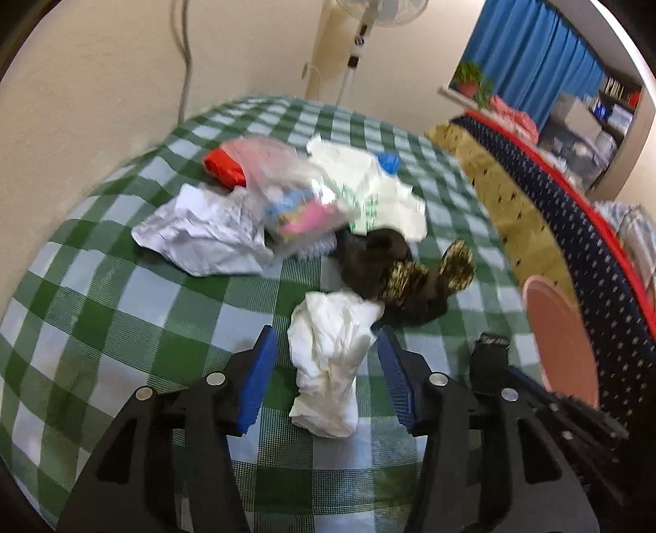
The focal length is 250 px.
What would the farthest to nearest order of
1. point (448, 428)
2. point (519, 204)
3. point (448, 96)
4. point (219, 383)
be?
1. point (448, 96)
2. point (519, 204)
3. point (219, 383)
4. point (448, 428)

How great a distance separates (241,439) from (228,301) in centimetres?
7.9

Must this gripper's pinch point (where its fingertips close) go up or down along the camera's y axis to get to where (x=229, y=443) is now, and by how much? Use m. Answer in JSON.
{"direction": "down", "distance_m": 0.047}

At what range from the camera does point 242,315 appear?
0.456ft

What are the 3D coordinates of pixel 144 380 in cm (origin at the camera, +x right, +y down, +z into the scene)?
(-9.1, 5.6, 9.1)

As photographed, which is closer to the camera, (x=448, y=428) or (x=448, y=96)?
(x=448, y=428)

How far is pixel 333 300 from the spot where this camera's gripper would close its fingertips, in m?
0.022

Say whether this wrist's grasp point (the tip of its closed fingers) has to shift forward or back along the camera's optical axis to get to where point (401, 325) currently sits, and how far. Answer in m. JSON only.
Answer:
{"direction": "forward", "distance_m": 0.035}

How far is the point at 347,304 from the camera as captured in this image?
0.481 feet

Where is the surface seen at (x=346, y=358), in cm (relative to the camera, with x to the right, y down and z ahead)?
(0.9, 4.5, 12.1)

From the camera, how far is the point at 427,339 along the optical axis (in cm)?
16.3

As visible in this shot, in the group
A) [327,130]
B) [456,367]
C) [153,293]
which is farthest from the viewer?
[327,130]

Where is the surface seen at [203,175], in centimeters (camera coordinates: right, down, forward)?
(-11.7, -8.7, 20.6)

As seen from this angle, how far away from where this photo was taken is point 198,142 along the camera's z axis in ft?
0.755

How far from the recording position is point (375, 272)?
14.7cm

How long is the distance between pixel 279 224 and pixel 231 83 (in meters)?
0.410

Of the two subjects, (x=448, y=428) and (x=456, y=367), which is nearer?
(x=448, y=428)

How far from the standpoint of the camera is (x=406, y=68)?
104.0 centimetres

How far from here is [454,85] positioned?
4.094ft

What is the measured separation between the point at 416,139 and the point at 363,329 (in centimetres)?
45.9

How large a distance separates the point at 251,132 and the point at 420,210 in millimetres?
241

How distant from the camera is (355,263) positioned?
0.492 feet

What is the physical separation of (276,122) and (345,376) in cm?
36.8

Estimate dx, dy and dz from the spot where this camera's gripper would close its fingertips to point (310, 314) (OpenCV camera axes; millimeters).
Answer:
(-9, -9, 6)

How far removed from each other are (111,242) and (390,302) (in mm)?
187

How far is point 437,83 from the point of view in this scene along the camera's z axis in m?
1.081

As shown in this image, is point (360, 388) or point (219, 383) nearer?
point (219, 383)
